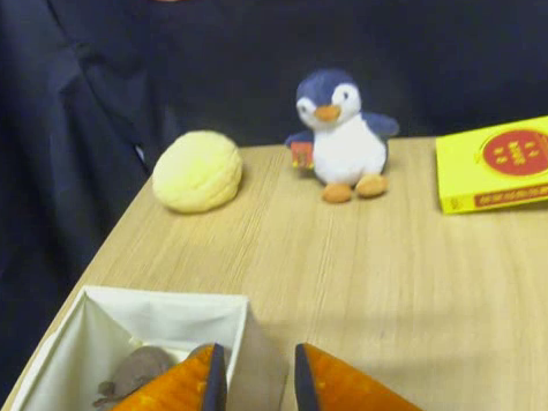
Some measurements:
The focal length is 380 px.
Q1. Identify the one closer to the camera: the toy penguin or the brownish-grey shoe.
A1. The brownish-grey shoe

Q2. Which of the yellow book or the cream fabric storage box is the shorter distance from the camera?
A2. The cream fabric storage box

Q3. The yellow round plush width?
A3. 16.2 centimeters

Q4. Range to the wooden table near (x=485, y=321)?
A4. 37.0 centimeters

